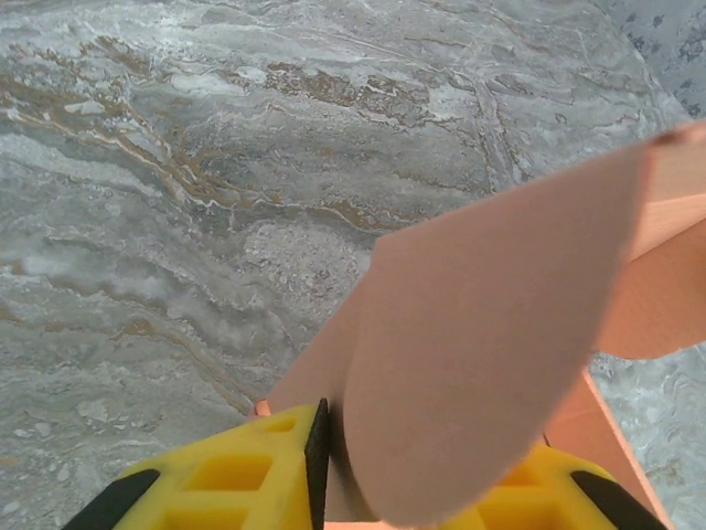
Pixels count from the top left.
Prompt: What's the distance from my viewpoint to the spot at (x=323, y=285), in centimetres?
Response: Around 21.7 cm.

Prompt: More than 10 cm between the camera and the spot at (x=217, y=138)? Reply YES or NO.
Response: YES.

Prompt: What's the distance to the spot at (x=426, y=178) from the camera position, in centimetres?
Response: Around 27.9 cm.

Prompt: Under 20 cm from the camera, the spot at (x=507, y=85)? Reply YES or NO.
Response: NO.

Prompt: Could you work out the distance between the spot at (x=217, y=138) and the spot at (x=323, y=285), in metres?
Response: Around 0.098 m.

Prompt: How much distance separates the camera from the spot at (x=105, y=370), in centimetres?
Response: Around 16.5 cm.

